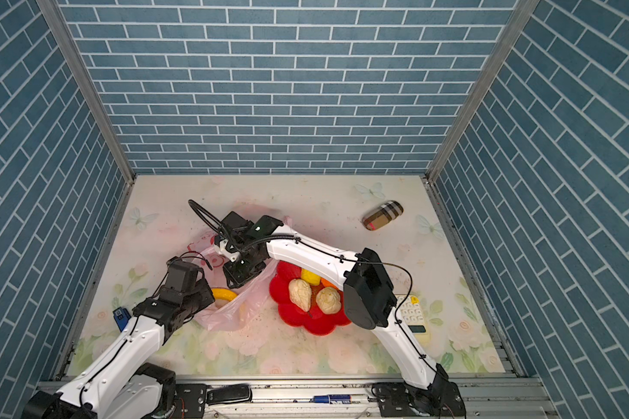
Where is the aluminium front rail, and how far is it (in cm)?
(214, 418), 73.3 cm
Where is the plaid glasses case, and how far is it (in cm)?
(390, 210), 109.2 cm
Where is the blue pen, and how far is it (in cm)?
(342, 398), 74.8 cm
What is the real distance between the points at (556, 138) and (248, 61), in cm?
79.3
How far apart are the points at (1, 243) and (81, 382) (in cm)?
40.2
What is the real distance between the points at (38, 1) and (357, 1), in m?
0.788
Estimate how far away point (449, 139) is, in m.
1.119
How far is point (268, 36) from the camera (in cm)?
86.9
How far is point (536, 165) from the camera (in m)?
0.789
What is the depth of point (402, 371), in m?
0.654
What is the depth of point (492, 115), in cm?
94.8
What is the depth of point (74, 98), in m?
0.930
